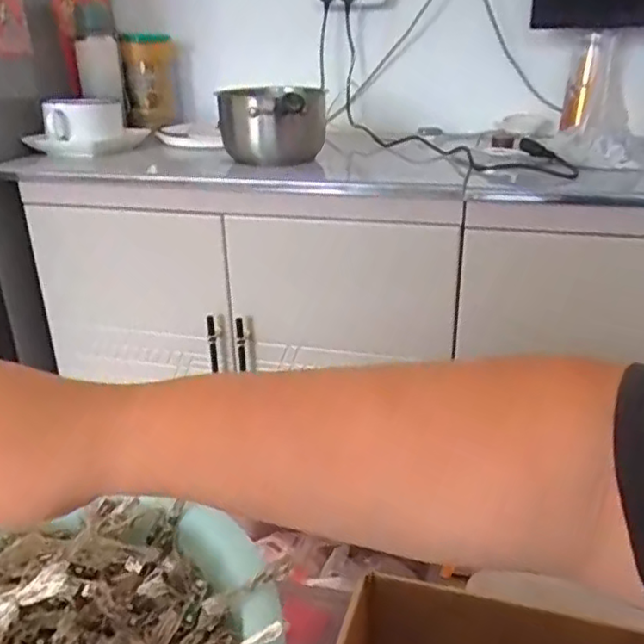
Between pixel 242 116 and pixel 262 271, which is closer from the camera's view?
pixel 242 116

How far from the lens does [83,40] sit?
131.7 centimetres

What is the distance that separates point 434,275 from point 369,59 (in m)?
0.610

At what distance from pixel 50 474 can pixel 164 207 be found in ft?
2.705

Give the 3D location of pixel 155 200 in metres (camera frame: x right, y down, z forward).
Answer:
(-0.265, -0.194, 1.021)

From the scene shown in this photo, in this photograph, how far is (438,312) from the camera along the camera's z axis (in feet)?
3.920

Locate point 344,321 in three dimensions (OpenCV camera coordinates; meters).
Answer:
(0.048, -0.001, 1.354)

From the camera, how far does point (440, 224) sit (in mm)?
949

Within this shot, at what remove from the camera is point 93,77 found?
1.354 meters

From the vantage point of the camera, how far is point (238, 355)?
1.148 metres

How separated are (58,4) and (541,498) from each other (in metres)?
1.391

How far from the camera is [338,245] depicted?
1130 mm

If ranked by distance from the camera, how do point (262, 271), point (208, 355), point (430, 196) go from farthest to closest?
point (262, 271) → point (208, 355) → point (430, 196)

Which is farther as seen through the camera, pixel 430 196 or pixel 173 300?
pixel 173 300

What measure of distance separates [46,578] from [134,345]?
2.889 ft

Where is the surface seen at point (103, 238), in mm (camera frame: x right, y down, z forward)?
(-371, -143, 1092)

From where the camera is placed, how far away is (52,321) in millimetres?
1253

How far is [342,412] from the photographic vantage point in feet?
0.947

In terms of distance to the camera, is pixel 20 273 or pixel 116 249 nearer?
pixel 116 249

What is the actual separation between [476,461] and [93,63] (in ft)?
4.378

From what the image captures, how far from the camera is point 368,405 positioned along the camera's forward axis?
0.288 meters

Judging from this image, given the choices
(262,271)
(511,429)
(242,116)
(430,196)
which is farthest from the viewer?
(262,271)

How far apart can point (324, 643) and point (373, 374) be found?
879mm
